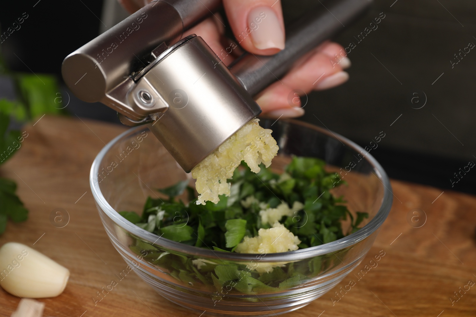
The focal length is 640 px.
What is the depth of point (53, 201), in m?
0.378
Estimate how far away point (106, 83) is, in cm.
24.6
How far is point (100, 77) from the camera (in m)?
0.246
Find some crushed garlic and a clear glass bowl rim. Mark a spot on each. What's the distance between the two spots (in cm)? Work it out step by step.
Crushed garlic: pixel (232, 157), depth ~ 27.6 cm
Clear glass bowl rim: pixel (249, 256), depth ~ 26.0 cm
Offset in the image plane ~ 4.1 cm
Depth offset = 27.6 - 26.0 = 1.6 cm
Distance = sqrt(offset in the image plane**2 + depth offset**2) = sqrt(4.1**2 + 1.6**2) = 4.4 cm
